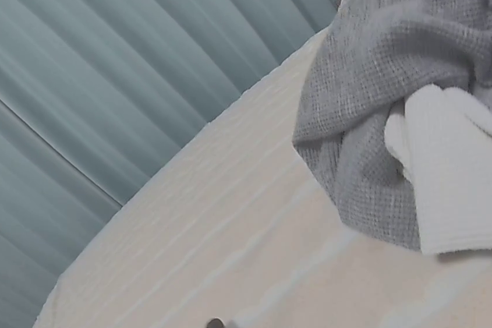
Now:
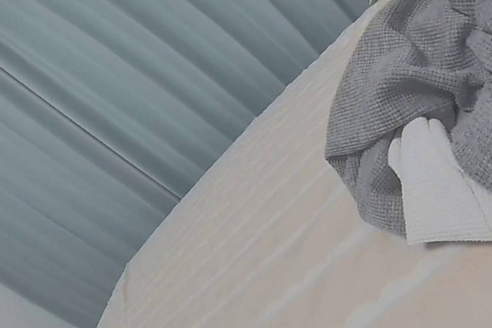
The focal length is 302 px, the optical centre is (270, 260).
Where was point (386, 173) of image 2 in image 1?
[382, 158]
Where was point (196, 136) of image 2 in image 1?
[145, 141]
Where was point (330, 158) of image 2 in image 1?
[299, 144]
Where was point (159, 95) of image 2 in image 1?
[109, 94]
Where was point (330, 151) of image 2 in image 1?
[301, 133]
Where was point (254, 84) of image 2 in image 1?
[211, 92]
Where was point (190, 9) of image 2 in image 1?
[152, 6]
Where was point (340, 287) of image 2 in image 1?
[314, 314]
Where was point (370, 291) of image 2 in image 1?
[360, 322]
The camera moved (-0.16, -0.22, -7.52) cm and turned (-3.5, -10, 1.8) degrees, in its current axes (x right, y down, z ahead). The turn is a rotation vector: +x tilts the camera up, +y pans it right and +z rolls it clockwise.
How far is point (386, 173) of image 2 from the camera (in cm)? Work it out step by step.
Match in image 1: (382, 158)
Lens distortion: too large to triangulate
Estimated depth ≈ 21.6 cm
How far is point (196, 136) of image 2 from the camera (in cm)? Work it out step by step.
Match in image 1: (145, 141)
Lens distortion: too large to triangulate
Estimated depth ≈ 134.9 cm
